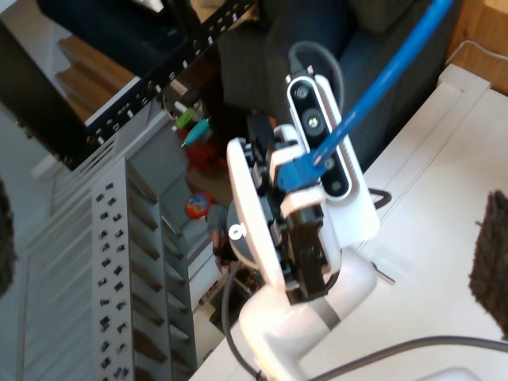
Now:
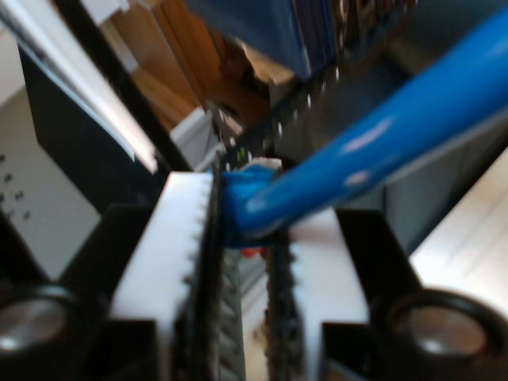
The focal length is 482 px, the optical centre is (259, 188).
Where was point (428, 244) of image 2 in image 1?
[368, 175]
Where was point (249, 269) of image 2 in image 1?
[195, 236]
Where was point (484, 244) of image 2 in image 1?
[417, 172]
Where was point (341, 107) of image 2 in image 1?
[294, 29]
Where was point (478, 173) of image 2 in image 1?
[411, 112]
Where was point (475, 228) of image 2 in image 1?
[409, 159]
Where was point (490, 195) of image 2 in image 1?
[422, 131]
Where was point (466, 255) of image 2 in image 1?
[402, 183]
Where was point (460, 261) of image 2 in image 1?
[397, 188]
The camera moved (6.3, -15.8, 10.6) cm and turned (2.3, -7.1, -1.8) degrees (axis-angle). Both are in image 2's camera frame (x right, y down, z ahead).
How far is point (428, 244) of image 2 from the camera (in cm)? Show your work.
Same point in image 1: (368, 175)
Lens distortion: small
Corrected for the turn = (368, 175) rotated by (-2.3, 7.1, 1.8) degrees = (433, 199)
Shift in y = 199 - 244 = -45 px
Pixels from centre = 199 - 188 = 11 px
Depth = (focal length * move down - pixels from centre * move ahead) / shift = (482 * (-15.8) - 11 * 10.6) / (-45) = (-7615.6 - 116.6) / (-45) = -7732.2 / (-45) = 171.8 cm
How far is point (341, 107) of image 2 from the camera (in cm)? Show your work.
Same point in image 1: (294, 29)
Lens distortion: small
Corrected for the turn = (294, 29) rotated by (-2.3, 7.1, 1.8) degrees = (359, 50)
Shift in y = 50 - 107 = -57 px
Pixels from centre = 50 - 188 = -138 px
Depth = (focal length * move down - pixels from centre * move ahead) / shift = (482 * (-15.8) - (-138) * 10.6) / (-57) = (-7615.6 - (-1462.8)) / (-57) = -6152.8 / (-57) = 107.9 cm
